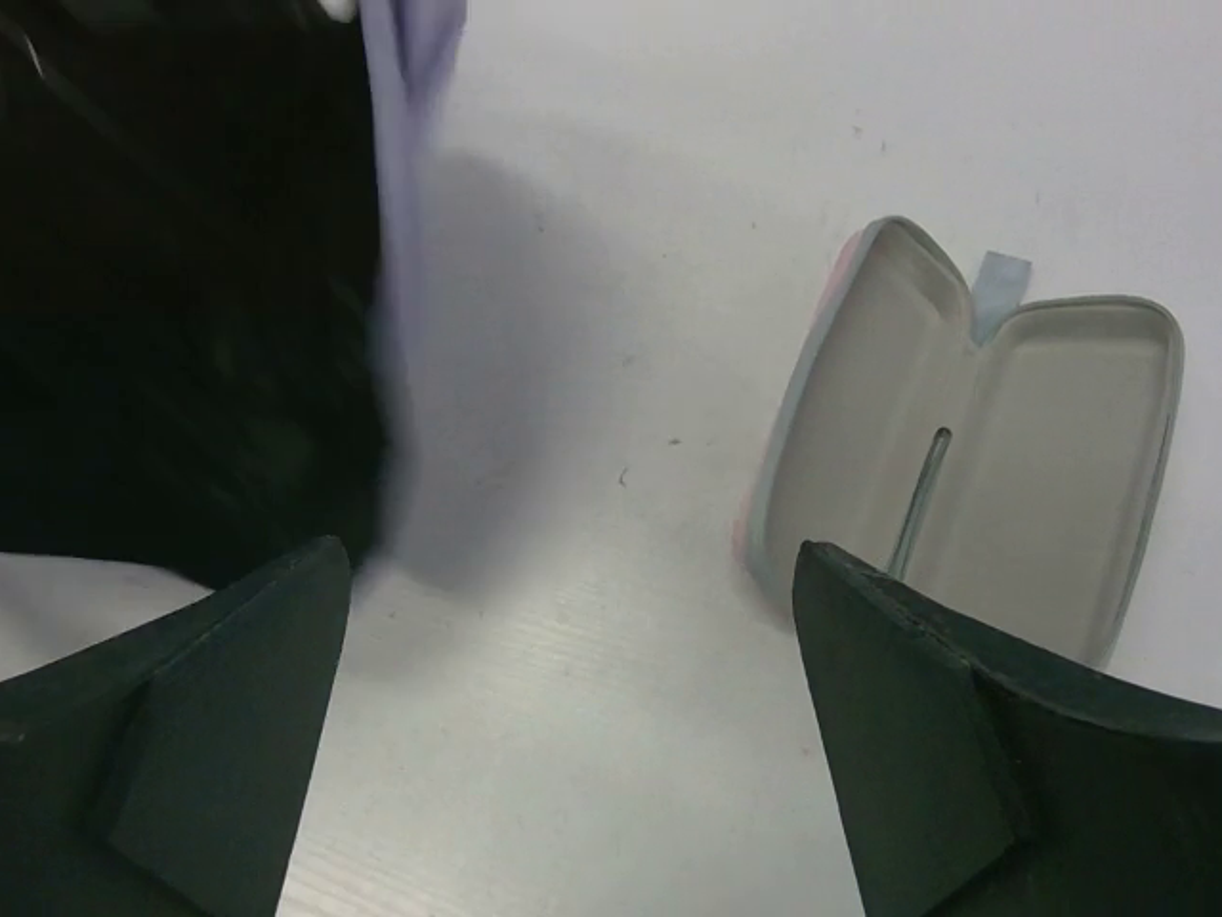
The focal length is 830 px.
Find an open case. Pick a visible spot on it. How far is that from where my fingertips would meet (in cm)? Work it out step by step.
Where the fingertips would meet: at (568, 559), depth ≈ 14.9 cm
Open case: at (967, 449), depth ≈ 36.5 cm
Ahead = object depth - fingertip depth = 36.5 - 14.9 = 21.6 cm
Right of the fingertips ≈ 17.1 cm
Down from the fingertips ≈ -2.2 cm
Total distance = √(ahead² + right² + down²) = √(21.6² + 17.1² + (-2.2)²) = 27.6 cm
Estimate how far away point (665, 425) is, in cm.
38.3
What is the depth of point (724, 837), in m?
0.326
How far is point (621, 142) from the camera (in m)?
0.436
